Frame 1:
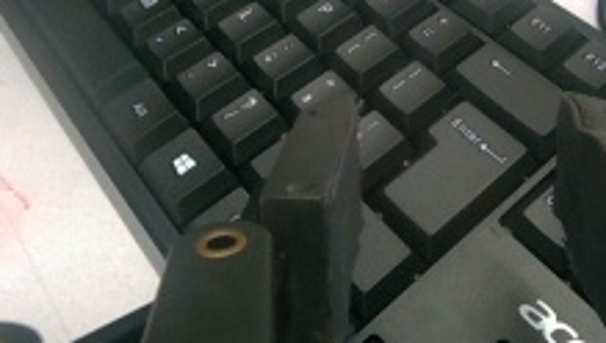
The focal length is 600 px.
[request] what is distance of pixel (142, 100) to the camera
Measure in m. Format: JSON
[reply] {"estimate_m": 0.172}
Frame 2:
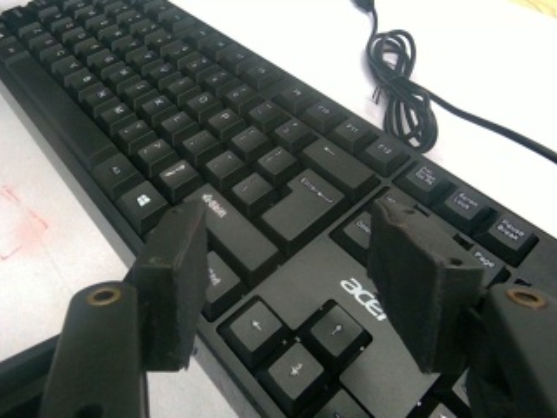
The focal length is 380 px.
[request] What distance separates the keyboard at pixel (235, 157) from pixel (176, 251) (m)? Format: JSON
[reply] {"estimate_m": 0.102}
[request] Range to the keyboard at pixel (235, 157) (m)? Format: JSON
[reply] {"estimate_m": 0.172}
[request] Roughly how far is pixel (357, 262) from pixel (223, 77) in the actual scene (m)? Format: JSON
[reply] {"estimate_m": 0.127}
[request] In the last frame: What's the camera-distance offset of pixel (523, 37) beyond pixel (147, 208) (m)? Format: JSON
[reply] {"estimate_m": 0.138}
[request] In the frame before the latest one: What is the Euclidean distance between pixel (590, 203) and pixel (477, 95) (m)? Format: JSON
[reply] {"estimate_m": 0.075}
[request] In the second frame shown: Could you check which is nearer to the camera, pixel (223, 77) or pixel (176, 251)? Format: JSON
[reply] {"estimate": "pixel (176, 251)"}
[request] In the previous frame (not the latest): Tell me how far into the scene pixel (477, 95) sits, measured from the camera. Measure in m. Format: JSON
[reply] {"estimate_m": 0.152}
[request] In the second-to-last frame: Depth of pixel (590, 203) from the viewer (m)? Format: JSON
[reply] {"estimate_m": 0.081}
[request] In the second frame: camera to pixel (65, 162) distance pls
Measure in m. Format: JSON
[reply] {"estimate_m": 0.177}
